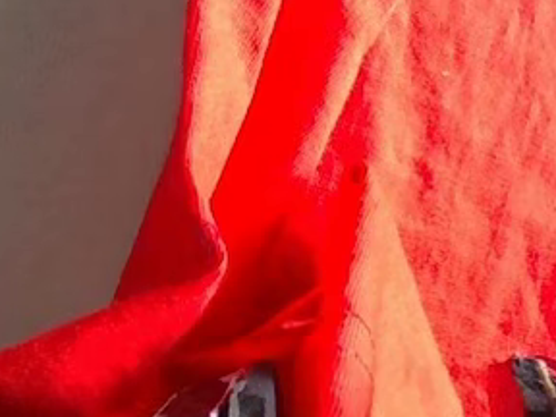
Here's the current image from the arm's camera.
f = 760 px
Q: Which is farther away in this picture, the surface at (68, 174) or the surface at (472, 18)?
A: The surface at (472, 18)
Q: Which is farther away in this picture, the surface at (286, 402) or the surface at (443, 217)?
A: The surface at (443, 217)
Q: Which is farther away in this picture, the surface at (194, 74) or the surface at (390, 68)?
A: The surface at (390, 68)
